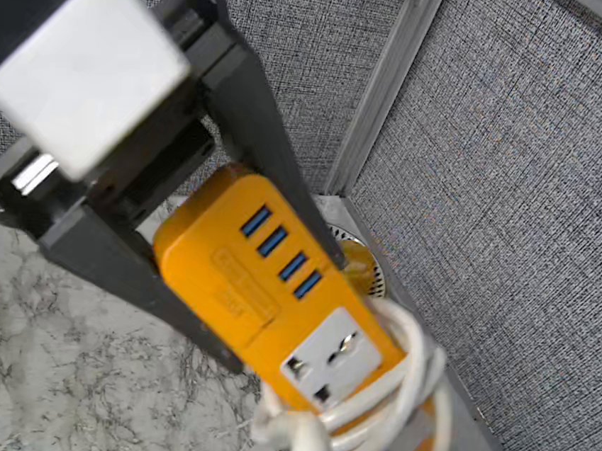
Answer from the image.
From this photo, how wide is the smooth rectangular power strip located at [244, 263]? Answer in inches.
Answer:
1.8 in
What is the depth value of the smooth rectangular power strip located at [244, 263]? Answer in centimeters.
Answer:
16.1 cm
